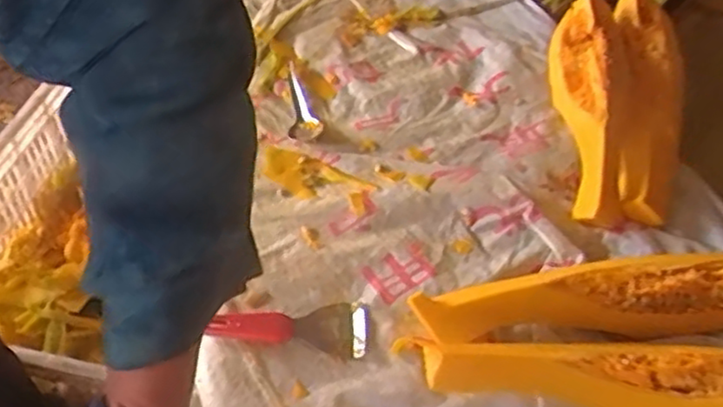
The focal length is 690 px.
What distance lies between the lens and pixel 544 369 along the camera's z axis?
581 mm

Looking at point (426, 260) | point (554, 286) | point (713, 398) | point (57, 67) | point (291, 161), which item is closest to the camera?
point (57, 67)

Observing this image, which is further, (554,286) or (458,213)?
(458,213)

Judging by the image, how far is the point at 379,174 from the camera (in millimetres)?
778

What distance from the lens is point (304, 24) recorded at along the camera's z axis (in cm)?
101.1

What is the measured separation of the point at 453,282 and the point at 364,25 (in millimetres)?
480

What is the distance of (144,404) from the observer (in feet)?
1.034

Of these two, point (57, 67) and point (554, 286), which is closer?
point (57, 67)

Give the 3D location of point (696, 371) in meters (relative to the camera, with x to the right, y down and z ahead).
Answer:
(0.266, 0.134, 0.571)

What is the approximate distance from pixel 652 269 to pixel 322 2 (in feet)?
2.112

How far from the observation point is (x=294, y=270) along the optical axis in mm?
692

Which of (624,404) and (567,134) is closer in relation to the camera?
(624,404)

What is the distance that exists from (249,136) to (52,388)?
535mm

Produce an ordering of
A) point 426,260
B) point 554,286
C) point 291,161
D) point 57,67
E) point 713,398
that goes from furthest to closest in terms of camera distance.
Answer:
point 291,161
point 426,260
point 554,286
point 713,398
point 57,67

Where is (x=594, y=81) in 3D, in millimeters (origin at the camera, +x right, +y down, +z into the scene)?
(270, -142, 817)

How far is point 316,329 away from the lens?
2.146 ft

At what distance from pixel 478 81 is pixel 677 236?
1.035 ft

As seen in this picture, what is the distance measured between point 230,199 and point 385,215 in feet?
1.370

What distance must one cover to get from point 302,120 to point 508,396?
0.421 m

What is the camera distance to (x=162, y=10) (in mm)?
284

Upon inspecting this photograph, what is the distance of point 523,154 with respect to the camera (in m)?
0.802

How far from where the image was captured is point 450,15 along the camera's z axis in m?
1.024

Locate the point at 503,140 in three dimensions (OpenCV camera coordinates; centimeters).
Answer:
(16.7, -7.5, 82.8)
